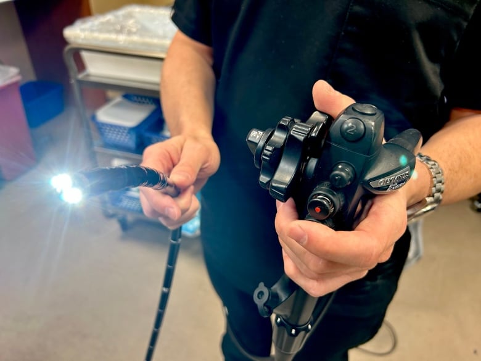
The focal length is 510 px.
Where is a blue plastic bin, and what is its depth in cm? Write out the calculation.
Position in the image: (125, 122)
Edges: (98, 131), (160, 111)
Apparent span = √((160 - 98)² + (131 - 111)²) = 65 px
Actual span ≈ 23.2 cm
Distance = focal length · actual span / apparent span = 510 · 23.2 / 65 = 182.0 cm
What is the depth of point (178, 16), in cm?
106.1
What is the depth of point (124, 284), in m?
1.830
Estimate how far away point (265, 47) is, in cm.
95.5
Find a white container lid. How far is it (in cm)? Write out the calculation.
Position in the image: (126, 29)
Edges: (63, 31), (175, 26)
Apparent span = √((175 - 63)² + (31 - 26)²) = 112 px
Actual span ≈ 38.7 cm
Distance = focal length · actual span / apparent span = 510 · 38.7 / 112 = 176.2 cm
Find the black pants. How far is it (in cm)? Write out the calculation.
Position in the image: (333, 326)
Edges: (224, 335), (393, 296)
Apparent span = √((393 - 224)² + (335 - 296)²) = 173 px
Actual span ≈ 36.0 cm
Distance = focal length · actual span / apparent span = 510 · 36.0 / 173 = 106.1 cm
